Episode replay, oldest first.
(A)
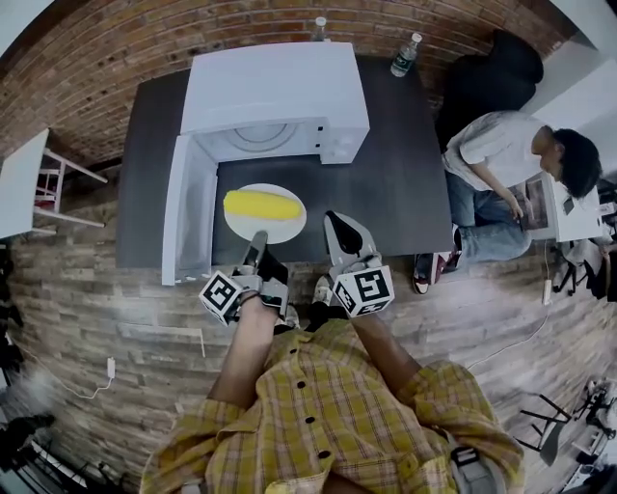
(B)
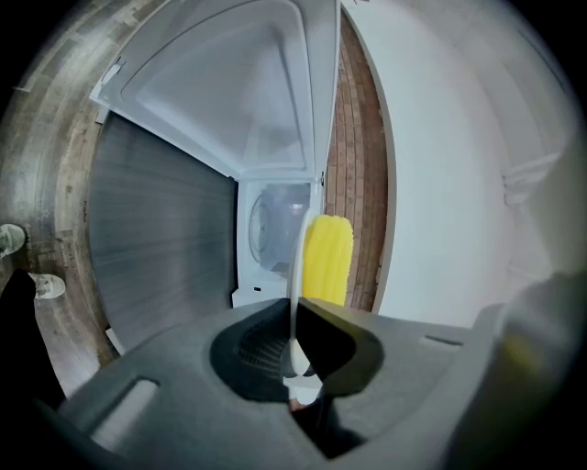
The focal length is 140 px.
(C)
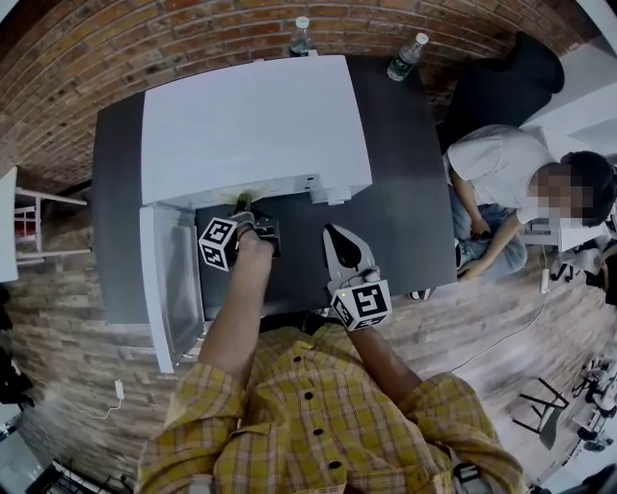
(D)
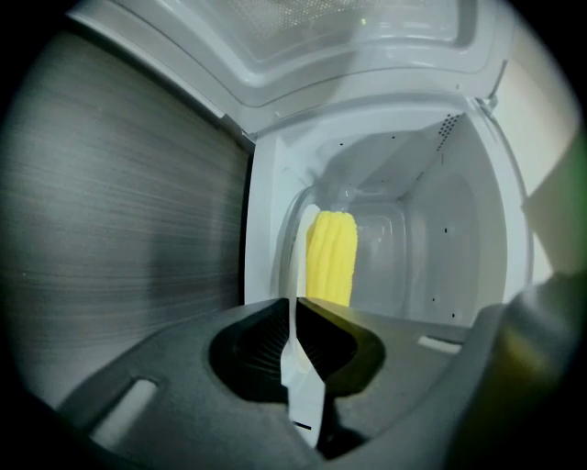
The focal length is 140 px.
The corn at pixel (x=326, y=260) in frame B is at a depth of 5.1 in.
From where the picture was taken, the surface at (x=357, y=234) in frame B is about 31.2 in away.
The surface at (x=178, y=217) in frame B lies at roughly 8.0 in from the camera.
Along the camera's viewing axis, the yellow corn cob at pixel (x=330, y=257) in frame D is 5.1 in out.
